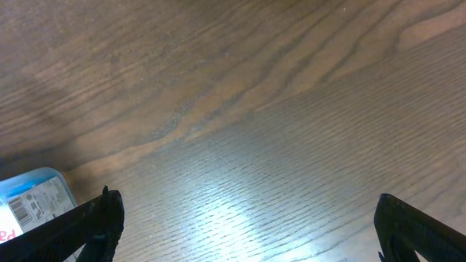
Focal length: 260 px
gripper to the barcode: go left or go right?

Left.

how much up/down does the arm need to go, in the gripper frame, to face the barcode straight on
Use m. Roughly is fine.

Down by 0.09 metres.

how far till the fingertips are even with the barcode
Use m. Roughly is fine.

0.08 metres.

